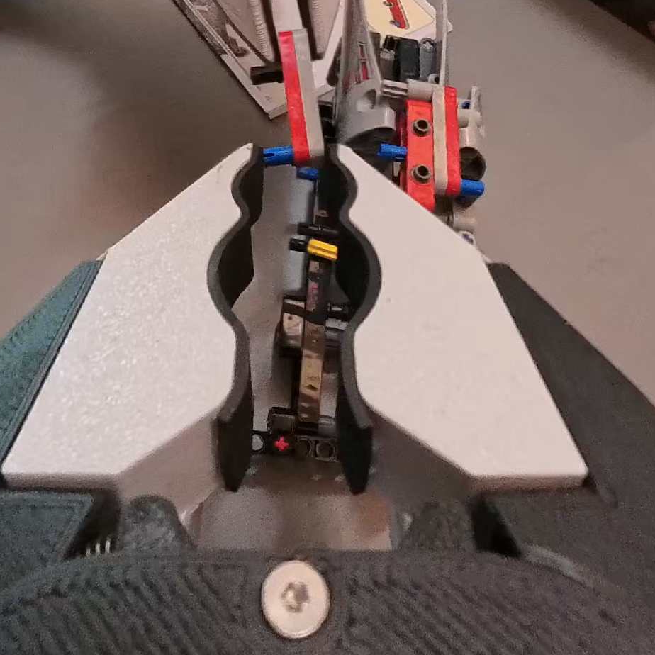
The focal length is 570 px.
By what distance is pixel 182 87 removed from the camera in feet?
0.87

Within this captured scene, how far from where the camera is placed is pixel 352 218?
10.2cm

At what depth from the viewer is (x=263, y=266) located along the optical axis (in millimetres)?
246

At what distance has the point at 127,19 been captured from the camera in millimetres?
272

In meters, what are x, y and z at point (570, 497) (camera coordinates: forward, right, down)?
(0.069, 0.026, 0.016)

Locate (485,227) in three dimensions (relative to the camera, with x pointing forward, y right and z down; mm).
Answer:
(267, 74, -51)

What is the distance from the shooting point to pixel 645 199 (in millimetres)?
283

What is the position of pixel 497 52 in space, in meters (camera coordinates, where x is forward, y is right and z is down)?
(0.300, 0.096, -0.158)

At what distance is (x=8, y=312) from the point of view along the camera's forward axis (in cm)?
22.5

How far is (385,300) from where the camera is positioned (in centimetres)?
8.8

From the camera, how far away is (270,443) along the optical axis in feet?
0.67

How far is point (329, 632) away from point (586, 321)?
23.5 centimetres

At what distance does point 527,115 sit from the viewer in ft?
0.95
